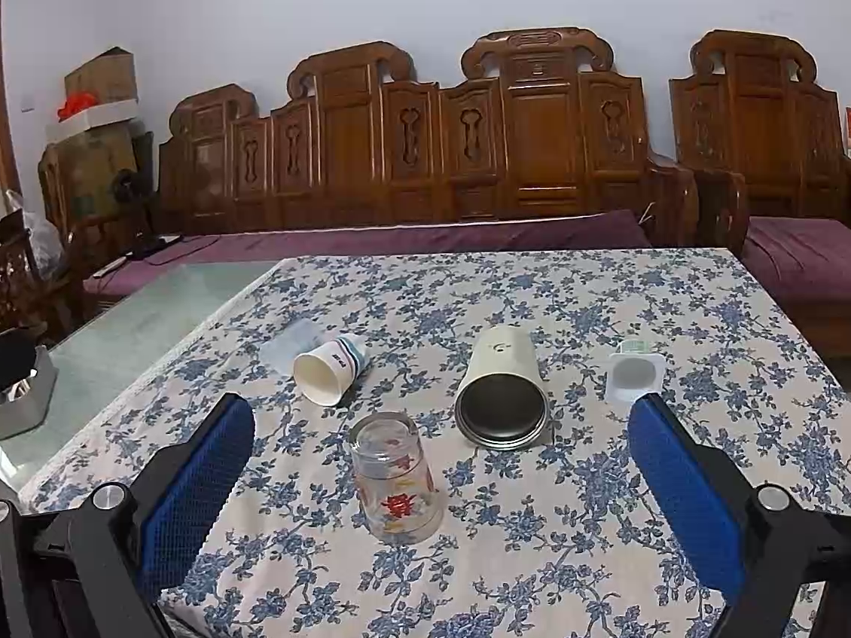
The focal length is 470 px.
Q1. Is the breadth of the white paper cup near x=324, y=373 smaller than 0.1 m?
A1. yes

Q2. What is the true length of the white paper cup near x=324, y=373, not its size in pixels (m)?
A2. about 0.096 m

